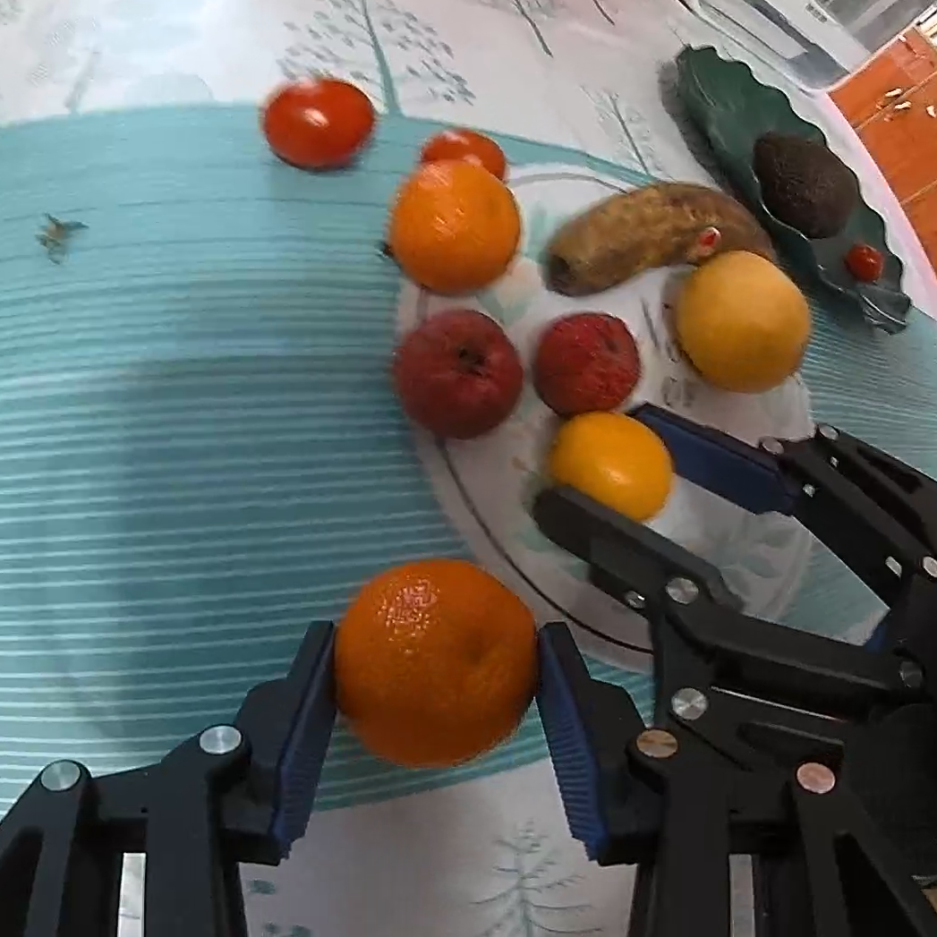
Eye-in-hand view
Leaving out the nearer of the big orange near (435, 645) and the avocado to the camera, is the big orange near (435, 645) the one left?
Answer:
no
For an observer way out past the big orange near (435, 645) and the avocado, facing the camera, which would be the foreground object, the big orange near (435, 645) or the avocado?
Answer:
the avocado
Seen through the back of a slide of this image, which side holds the avocado, left or right?
Answer:
left
Of the big orange near (435, 645) or the avocado, which would a left-moving sweep hit last?
Answer:
the big orange
If the picture were mirrored top-to-bottom, would the big orange near (435, 645) then sit nearer the bottom edge than the avocado?
Answer:
no
Could the gripper sweep through the whole right half of the photo and hit the large yellow fruit near (744, 319)?
Answer:
yes
